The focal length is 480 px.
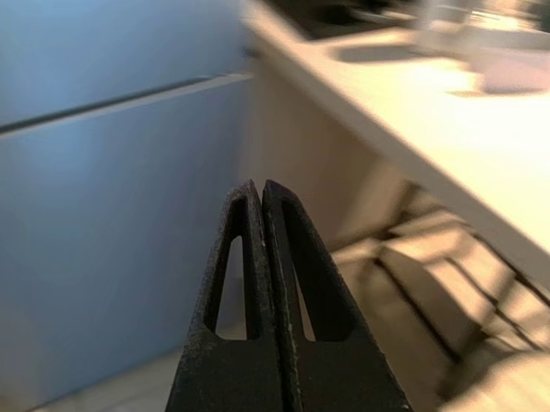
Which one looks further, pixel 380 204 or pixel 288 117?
pixel 380 204

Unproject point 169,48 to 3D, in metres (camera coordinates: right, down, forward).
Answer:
(-0.168, -0.247, 0.744)

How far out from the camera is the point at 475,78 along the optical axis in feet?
2.50

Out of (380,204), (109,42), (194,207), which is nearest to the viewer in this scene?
(109,42)

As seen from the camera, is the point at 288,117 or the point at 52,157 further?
the point at 288,117

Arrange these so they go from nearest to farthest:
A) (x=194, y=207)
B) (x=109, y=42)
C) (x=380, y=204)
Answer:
(x=109, y=42) < (x=194, y=207) < (x=380, y=204)

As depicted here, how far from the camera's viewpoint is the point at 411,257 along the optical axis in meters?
1.62

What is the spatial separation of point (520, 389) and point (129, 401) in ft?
3.36

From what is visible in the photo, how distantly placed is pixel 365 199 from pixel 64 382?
37.86 inches

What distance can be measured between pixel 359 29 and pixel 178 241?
55.0 centimetres

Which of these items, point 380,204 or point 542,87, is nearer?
point 542,87

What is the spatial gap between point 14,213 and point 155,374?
2.201 ft

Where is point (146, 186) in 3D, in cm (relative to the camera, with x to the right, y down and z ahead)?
(-24.5, -3.8, 89.1)

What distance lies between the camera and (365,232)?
1593 millimetres

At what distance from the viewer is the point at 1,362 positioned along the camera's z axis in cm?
98.6

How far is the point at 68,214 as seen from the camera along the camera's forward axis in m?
0.83

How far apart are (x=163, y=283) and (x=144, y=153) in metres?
0.38

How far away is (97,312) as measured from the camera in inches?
40.85

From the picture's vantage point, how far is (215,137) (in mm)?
906

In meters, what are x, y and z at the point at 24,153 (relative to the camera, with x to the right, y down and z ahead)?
(-0.394, -0.083, 0.720)

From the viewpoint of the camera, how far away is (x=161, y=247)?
39.94 inches

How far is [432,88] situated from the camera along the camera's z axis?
73.4 centimetres

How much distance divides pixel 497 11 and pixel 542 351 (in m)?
1.02
